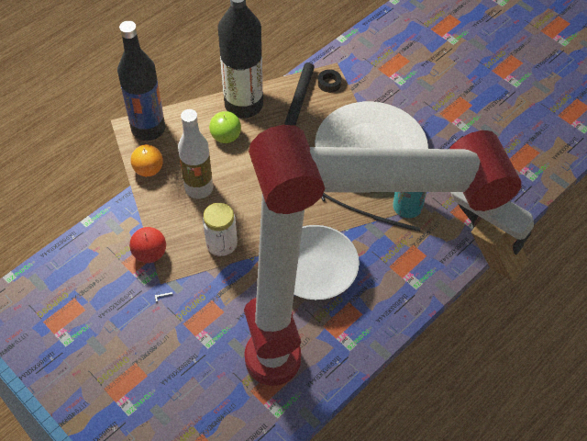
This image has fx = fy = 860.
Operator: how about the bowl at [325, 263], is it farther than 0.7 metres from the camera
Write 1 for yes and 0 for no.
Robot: 1
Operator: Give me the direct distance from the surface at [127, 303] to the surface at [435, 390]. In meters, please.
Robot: 1.10
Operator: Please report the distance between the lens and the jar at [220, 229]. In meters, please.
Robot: 1.64
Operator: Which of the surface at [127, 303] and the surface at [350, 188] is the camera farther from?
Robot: surface at [127, 303]
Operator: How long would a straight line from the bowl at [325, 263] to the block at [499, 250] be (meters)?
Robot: 0.39
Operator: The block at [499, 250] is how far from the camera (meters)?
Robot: 1.43
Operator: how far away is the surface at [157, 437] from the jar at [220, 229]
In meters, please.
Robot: 0.40
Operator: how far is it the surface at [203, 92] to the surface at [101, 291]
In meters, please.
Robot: 1.47
